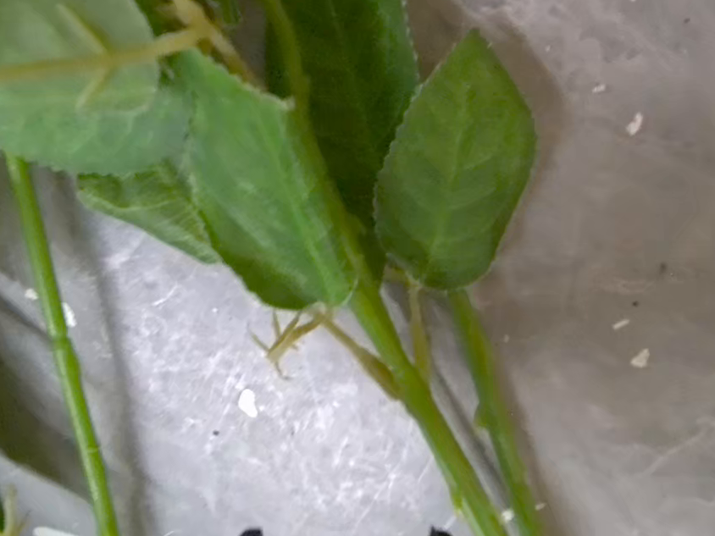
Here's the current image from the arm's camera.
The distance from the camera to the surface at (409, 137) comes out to 115 millimeters.
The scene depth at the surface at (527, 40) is 131 millimeters.
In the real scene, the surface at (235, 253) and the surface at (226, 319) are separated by 43 millimeters, point to point.
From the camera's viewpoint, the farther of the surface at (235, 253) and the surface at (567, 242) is the surface at (567, 242).
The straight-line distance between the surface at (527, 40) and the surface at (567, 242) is 45 millimeters.
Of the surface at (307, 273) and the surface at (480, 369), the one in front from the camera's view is the surface at (307, 273).
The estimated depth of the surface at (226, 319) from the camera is 150 millimeters.
